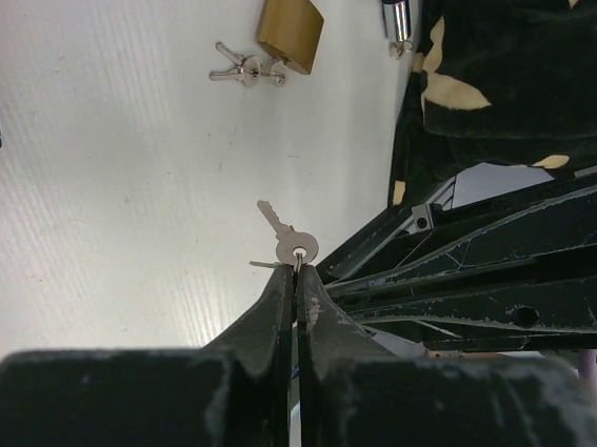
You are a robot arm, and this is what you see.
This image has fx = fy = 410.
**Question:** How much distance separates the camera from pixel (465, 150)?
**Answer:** Approx. 0.498 m

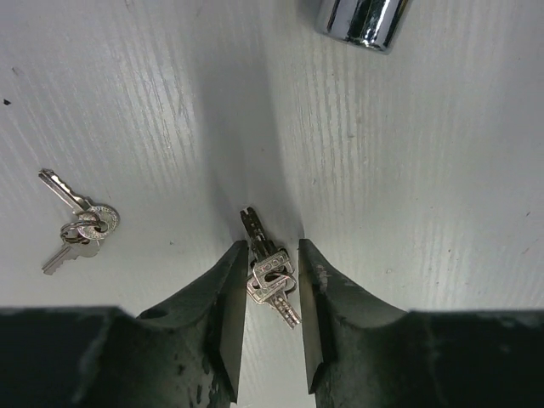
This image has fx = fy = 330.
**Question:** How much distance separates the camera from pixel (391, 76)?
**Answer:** Approx. 0.117 m

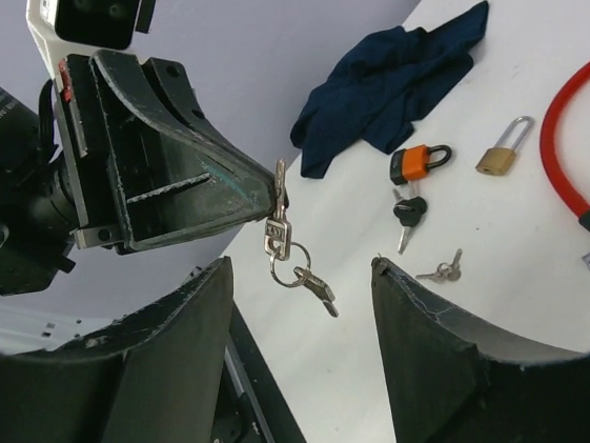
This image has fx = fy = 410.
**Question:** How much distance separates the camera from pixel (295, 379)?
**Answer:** Approx. 0.447 m

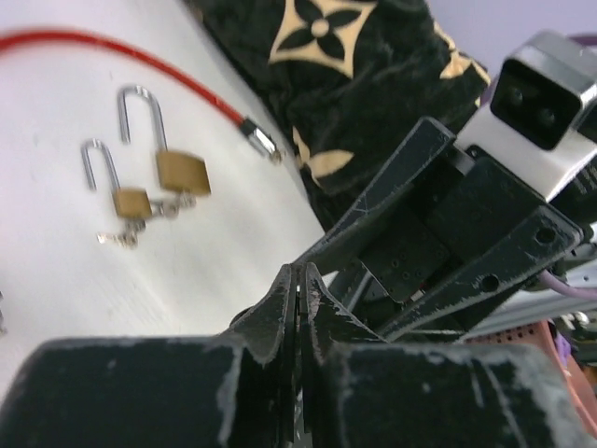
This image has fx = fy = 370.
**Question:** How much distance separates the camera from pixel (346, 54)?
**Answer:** Approx. 0.503 m

